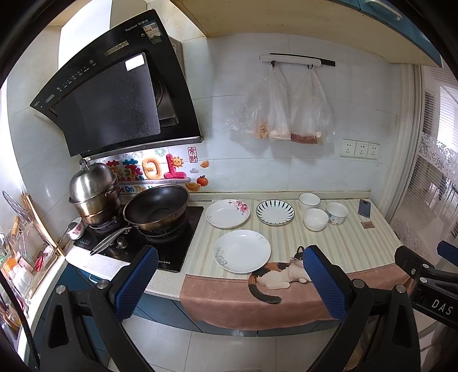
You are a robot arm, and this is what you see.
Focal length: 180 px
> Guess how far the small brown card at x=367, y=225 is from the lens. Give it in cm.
The distance from the camera to the small brown card at x=367, y=225 is 65.1 centimeters.
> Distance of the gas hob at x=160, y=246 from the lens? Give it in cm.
The gas hob at x=160, y=246 is at a depth of 67.2 centimeters.
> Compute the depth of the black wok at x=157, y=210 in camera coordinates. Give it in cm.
The distance between the lens and the black wok at x=157, y=210 is 77.9 centimeters.
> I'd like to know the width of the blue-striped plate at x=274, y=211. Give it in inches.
The width of the blue-striped plate at x=274, y=211 is 7.2 inches.
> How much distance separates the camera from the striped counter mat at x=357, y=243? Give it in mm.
The distance from the camera to the striped counter mat at x=357, y=243 is 578 millimeters.
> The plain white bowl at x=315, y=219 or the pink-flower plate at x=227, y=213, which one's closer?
The nearer to the camera, of the pink-flower plate at x=227, y=213 and the plain white bowl at x=315, y=219, is the plain white bowl.
